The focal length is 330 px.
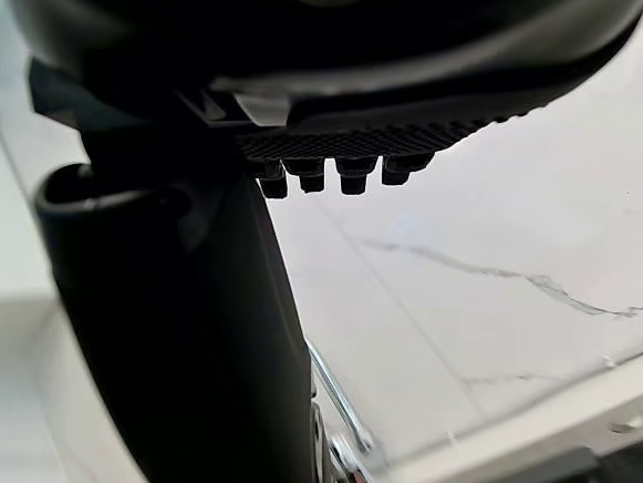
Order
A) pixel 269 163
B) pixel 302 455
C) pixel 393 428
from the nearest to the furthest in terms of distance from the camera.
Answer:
1. pixel 302 455
2. pixel 269 163
3. pixel 393 428

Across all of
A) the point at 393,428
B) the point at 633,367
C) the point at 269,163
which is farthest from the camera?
the point at 393,428

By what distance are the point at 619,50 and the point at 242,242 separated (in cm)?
7.7

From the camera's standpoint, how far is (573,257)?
1.268 feet

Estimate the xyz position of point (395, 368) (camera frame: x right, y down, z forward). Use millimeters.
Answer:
(106, 183, 481)

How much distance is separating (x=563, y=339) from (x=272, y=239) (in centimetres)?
44.2

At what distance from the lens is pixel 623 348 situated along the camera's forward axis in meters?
0.361

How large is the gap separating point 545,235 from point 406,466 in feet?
1.135

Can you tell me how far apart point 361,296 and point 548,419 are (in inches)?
10.47

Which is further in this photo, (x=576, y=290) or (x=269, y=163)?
(x=576, y=290)

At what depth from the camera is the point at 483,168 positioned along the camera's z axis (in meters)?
0.435

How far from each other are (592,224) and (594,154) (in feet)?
0.259

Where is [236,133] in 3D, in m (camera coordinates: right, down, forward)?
(-0.016, -0.020, 0.062)

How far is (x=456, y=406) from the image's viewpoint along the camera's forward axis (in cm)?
44.0

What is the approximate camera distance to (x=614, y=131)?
1.219ft

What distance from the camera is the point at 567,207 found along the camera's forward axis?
1.281ft

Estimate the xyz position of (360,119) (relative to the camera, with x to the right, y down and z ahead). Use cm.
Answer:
(0.7, -2.2, 6.1)

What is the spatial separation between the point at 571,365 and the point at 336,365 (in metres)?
0.305

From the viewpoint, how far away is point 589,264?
1.244ft

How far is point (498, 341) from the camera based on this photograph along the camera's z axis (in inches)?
16.51

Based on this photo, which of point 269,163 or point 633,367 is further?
point 633,367

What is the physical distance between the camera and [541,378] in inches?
15.62
